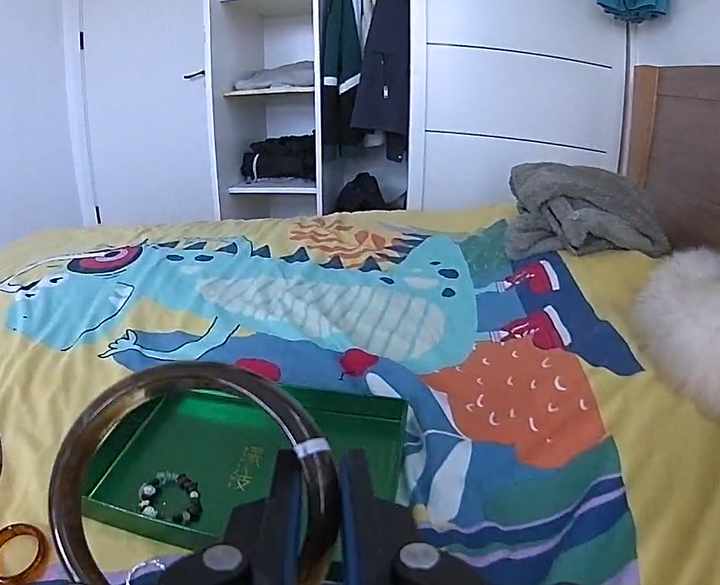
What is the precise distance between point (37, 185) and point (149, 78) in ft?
2.652

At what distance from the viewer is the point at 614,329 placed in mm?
548

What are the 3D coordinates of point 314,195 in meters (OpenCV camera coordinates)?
(-0.178, -0.389, 1.915)

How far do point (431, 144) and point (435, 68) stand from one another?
26.1cm

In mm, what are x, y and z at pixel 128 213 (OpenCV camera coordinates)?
(-1270, -459, 2464)

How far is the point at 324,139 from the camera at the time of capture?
1.694 meters

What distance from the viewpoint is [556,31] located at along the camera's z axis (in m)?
1.343

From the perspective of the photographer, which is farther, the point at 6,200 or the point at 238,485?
the point at 6,200

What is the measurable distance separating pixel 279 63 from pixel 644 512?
7.193ft

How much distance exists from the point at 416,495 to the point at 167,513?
23.6cm

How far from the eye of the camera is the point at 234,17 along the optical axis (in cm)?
166.1

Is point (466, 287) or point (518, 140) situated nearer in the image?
point (466, 287)

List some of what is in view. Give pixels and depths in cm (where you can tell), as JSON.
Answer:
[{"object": "dark beaded bracelet", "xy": [169, 498]}, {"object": "open white wardrobe", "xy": [312, 38]}, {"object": "amber ring-shaped bangle", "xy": [14, 557]}, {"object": "grey crumpled cloth", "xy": [581, 208], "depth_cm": 80.6}, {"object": "open green tray", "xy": [375, 414], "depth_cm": 53.6}, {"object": "thicker brown translucent bangle", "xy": [74, 474]}]

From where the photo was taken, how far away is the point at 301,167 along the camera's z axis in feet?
5.920

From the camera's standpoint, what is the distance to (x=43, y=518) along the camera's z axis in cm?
36.9

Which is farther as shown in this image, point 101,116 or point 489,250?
point 101,116

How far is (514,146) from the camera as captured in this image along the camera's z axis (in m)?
1.527

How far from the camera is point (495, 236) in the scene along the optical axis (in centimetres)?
106.5
